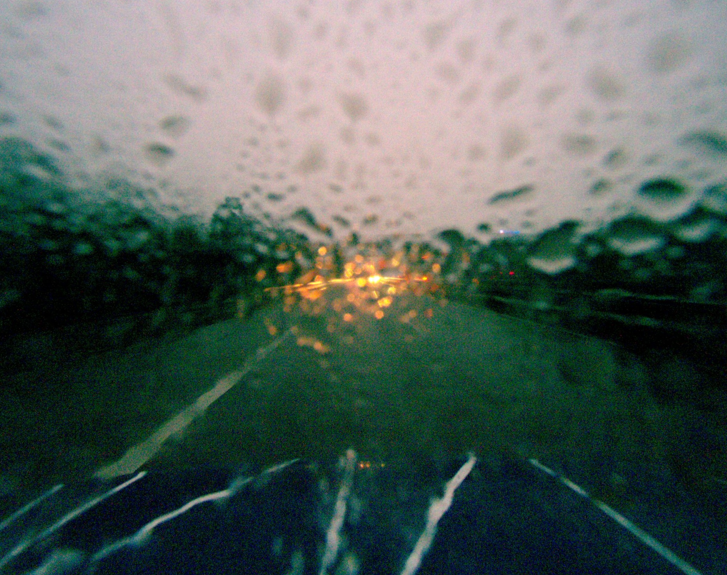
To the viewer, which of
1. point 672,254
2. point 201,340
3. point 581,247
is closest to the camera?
point 201,340

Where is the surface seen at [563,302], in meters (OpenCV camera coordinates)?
(5.93, 0.43, 10.67)

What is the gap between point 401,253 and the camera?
60.6m

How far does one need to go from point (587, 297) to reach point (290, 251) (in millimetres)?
44720

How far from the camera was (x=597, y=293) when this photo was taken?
31.8ft

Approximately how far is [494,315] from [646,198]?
49.9 meters

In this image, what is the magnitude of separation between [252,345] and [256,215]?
71.0 metres

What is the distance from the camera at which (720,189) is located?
55.3 meters

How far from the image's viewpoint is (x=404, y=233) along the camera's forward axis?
5183 centimetres

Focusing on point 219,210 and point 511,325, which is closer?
point 511,325

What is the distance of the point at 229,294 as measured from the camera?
121ft

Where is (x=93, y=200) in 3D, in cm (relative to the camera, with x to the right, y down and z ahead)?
(-1487, -478, 1886)

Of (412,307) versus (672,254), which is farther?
(672,254)

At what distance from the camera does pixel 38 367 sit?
7.94 m

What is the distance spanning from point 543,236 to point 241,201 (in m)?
59.8

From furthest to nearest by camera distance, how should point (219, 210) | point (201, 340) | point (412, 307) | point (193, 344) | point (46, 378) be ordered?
point (219, 210) → point (412, 307) → point (201, 340) → point (193, 344) → point (46, 378)

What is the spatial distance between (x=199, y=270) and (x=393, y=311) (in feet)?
73.9

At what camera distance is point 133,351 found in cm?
962

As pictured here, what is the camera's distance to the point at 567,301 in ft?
35.0

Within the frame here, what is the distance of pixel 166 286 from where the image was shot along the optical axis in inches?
1231

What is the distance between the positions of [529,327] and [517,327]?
0.33 metres

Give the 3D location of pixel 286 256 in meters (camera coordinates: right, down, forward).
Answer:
(-11.55, -4.59, 52.01)

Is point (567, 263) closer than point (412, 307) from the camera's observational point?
No
